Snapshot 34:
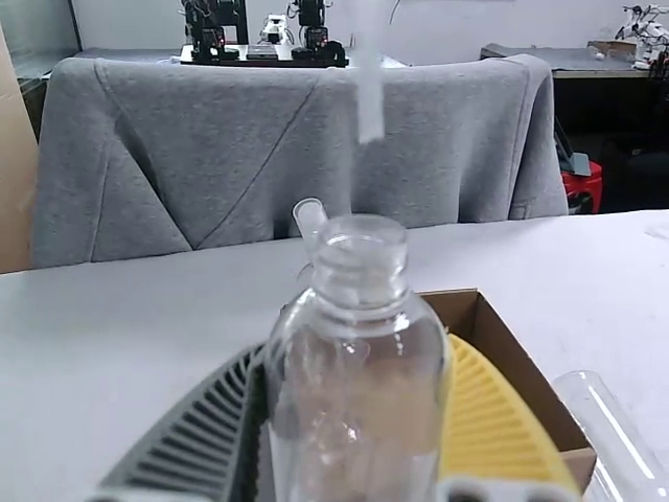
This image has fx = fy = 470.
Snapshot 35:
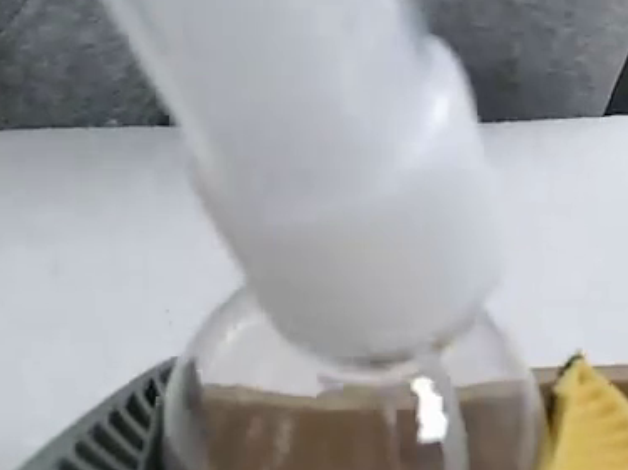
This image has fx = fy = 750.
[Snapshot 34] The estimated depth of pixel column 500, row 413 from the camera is 92 mm.
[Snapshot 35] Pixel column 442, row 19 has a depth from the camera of 307 mm.
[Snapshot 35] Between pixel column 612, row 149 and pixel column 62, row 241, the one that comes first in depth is pixel column 62, row 241.
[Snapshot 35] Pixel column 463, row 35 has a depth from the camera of 314 mm.
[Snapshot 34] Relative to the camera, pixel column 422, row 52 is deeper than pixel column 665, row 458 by 1768 mm.
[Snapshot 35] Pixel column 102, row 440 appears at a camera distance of 100 mm.
